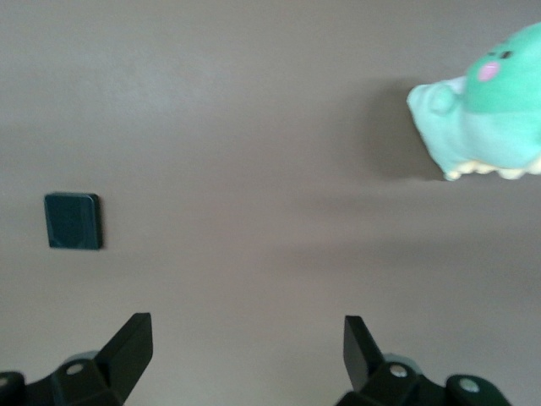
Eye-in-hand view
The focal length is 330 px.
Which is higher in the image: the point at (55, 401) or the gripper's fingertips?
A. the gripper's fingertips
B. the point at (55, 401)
A.

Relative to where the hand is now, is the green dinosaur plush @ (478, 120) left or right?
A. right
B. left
A.

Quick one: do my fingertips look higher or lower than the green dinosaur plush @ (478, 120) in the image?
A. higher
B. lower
B.

